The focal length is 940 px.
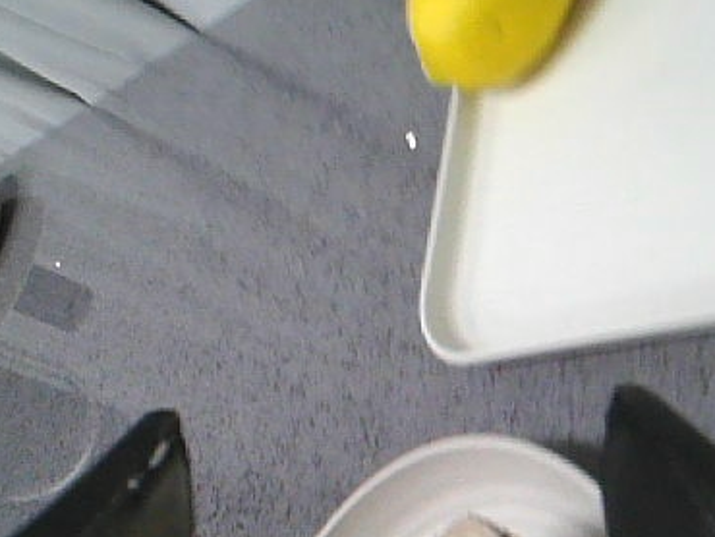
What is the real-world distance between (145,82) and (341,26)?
1.007ft

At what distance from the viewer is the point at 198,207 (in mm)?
601

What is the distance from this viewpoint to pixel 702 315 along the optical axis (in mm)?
268

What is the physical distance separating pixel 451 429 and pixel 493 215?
0.086m

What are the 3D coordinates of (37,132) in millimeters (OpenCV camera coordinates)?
(-359, -154, 1077)

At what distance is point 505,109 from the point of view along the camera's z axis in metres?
0.387

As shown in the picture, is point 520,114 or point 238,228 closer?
point 520,114

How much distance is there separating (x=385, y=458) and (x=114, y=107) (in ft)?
1.886

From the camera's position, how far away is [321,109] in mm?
522

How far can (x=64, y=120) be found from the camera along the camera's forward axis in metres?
1.003

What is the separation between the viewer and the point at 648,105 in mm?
324

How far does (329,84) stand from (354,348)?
0.605 ft

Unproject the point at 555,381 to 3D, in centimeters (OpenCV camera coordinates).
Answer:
(6.5, 3.7, 31.3)

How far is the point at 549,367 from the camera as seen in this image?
317mm

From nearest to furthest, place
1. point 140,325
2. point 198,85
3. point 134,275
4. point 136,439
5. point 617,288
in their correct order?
point 136,439 → point 617,288 → point 140,325 → point 134,275 → point 198,85

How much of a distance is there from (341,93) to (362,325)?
6.28 inches

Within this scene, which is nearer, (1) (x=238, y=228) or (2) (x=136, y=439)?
(2) (x=136, y=439)

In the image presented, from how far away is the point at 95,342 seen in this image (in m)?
0.647

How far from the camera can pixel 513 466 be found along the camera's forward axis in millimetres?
290

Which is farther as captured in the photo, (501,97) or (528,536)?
(501,97)

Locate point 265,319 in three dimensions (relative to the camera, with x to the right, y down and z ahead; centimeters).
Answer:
(-4.6, 2.5, 47.5)

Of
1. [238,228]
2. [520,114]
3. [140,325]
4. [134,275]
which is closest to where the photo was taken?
[520,114]

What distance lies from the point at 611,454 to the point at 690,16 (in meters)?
0.248
